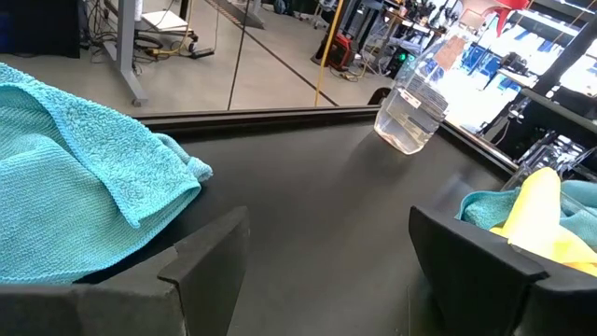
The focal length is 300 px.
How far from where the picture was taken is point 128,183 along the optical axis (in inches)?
8.25

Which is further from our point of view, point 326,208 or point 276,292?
point 326,208

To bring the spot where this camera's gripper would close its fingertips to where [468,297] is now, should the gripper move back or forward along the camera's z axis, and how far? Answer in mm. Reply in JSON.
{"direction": "back", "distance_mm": 36}

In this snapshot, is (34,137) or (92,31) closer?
(34,137)

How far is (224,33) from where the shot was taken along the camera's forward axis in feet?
10.919

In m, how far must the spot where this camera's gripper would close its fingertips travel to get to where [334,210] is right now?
0.234

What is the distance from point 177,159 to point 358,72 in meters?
4.070

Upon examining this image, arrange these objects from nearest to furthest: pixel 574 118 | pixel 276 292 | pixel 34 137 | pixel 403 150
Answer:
1. pixel 34 137
2. pixel 276 292
3. pixel 403 150
4. pixel 574 118

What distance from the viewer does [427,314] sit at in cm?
27.5

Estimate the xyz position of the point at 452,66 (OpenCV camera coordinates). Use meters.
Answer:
(0.240, -0.165, 0.474)

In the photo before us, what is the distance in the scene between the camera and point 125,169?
0.215 m

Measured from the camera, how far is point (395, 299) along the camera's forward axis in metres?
0.274

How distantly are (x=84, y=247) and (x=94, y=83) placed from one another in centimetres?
196.9

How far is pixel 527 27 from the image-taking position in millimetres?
3628

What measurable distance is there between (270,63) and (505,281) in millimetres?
3367

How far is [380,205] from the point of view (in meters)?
0.385

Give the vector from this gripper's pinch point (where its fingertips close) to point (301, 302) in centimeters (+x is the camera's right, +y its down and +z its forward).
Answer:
(-1.0, 8.3, 12.5)

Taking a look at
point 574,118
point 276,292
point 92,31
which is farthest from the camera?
point 92,31

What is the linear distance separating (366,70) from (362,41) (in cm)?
51.1

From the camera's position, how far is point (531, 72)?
3.653 m

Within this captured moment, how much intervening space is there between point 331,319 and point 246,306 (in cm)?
6.8

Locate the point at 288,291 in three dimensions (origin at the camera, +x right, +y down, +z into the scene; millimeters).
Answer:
(-10, 95, 238)

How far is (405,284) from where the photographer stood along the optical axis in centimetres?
29.4

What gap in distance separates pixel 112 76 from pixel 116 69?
0.328 ft

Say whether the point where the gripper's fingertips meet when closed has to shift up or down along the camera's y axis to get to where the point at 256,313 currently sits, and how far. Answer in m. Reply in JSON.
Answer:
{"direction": "down", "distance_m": 0.082}

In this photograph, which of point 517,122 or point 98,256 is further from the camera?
point 517,122

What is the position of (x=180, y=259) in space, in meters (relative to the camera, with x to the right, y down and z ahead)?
(-0.027, 0.020, 0.068)
